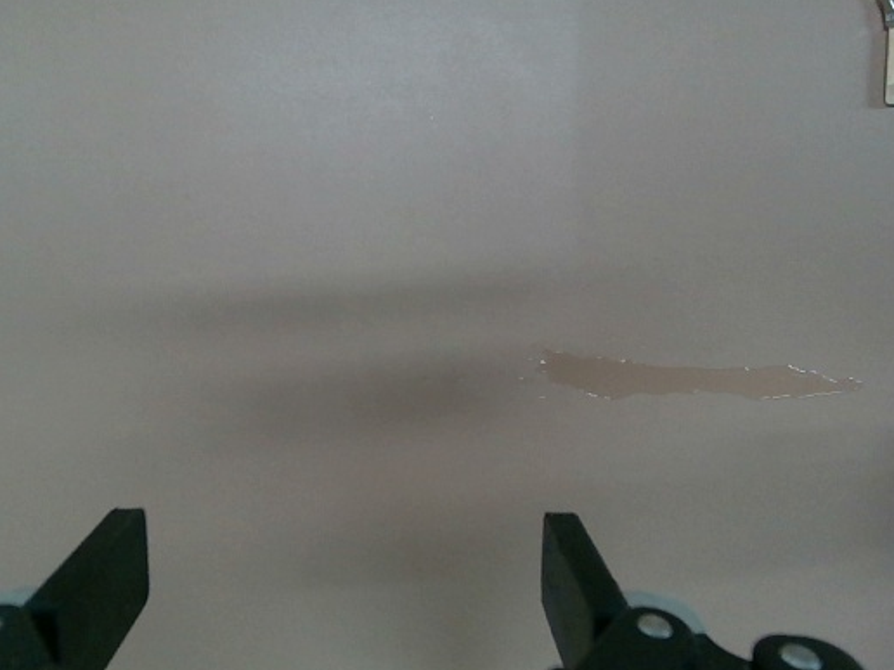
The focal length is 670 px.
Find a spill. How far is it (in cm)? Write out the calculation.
Pixel: (688, 378)
Opposite edges: (540, 372), (853, 391)
Apparent span = sqrt((853 - 540)^2 + (391 - 372)^2) = 314 px
Real span: about 27.8 cm
Distance from the camera = focal length * real span / apparent span = 670 * 27.8 / 314 = 59.3 cm
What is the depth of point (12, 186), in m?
0.544
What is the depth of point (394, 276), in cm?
56.1
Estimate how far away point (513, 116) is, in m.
0.539
